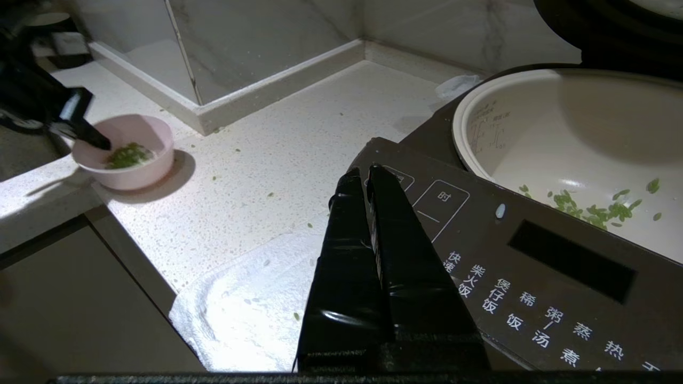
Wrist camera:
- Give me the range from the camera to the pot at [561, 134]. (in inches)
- 13.6 inches
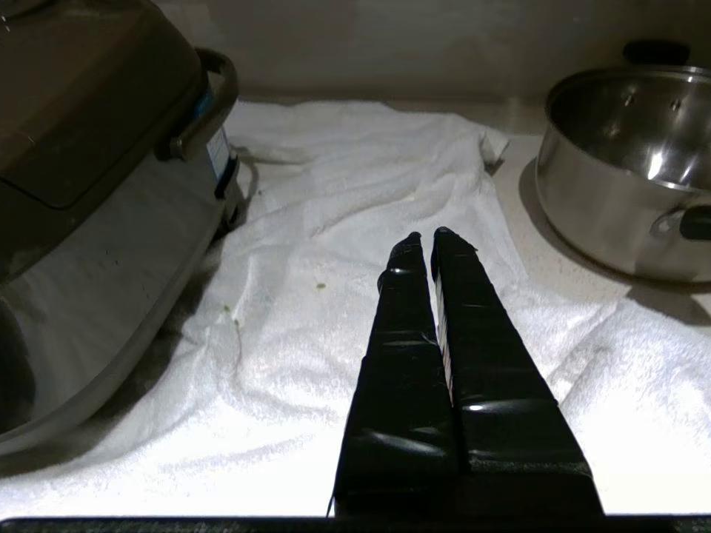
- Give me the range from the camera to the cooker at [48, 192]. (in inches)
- 10.2 inches
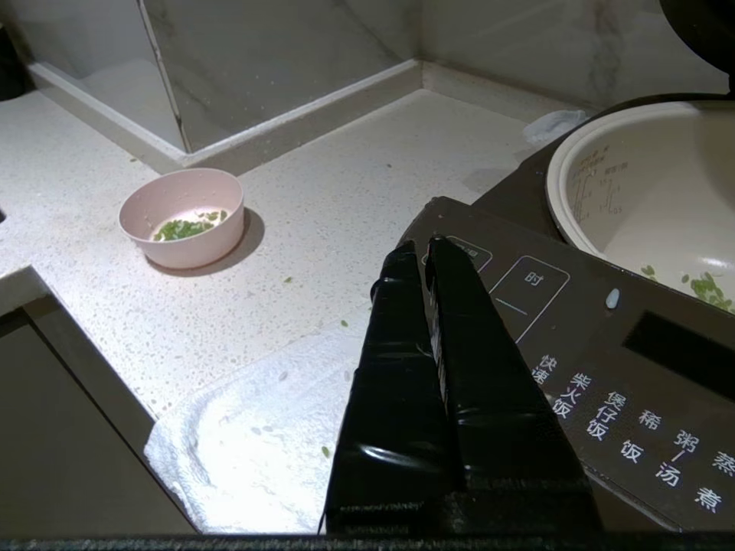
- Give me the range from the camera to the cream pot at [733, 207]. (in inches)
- 13.2 inches
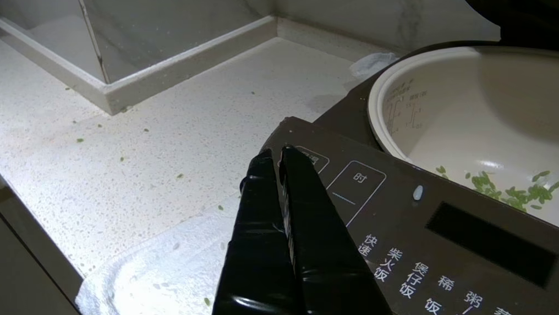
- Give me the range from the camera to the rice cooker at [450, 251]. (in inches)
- 5.5 inches
